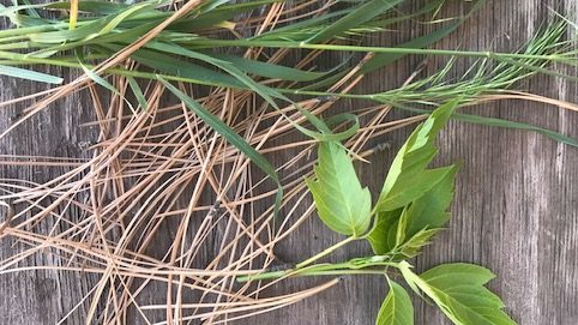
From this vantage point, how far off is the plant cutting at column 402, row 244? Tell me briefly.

Estimated at 48.2cm.

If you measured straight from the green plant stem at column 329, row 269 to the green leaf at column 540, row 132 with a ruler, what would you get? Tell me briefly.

I'd say 14.5cm.

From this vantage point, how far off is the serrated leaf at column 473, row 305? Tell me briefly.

Estimated at 48.8cm.

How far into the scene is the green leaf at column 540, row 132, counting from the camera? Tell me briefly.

Looks like 50.0cm.

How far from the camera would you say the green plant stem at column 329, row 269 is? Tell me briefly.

It's roughly 48.9cm from the lens.

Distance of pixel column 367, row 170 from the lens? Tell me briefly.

50.5cm.

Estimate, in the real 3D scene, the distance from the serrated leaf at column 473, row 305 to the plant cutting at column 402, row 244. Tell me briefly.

I get 5.4cm.

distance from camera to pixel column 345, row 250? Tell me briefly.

Maybe 51.0cm.

